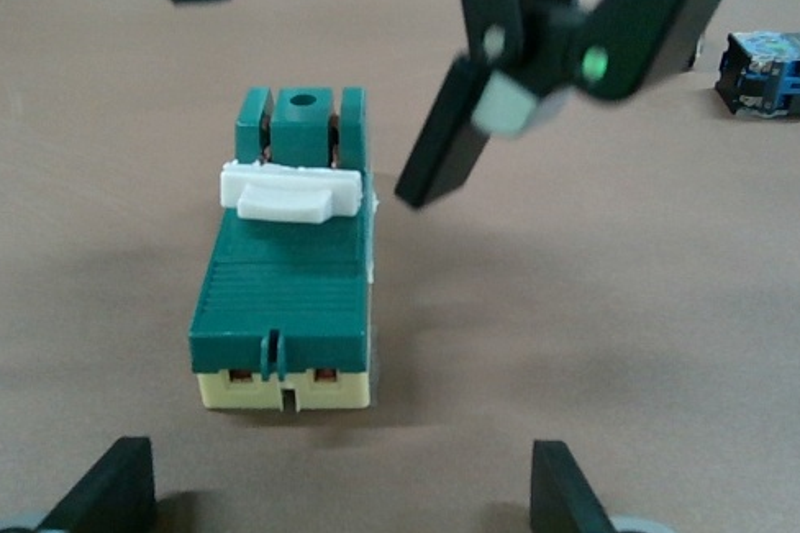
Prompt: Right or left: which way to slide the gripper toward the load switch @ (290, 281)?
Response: left

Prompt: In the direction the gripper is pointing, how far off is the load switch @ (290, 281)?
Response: 0.3 inches

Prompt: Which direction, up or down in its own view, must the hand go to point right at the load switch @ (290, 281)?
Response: up

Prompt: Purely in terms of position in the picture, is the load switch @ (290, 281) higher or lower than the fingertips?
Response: higher

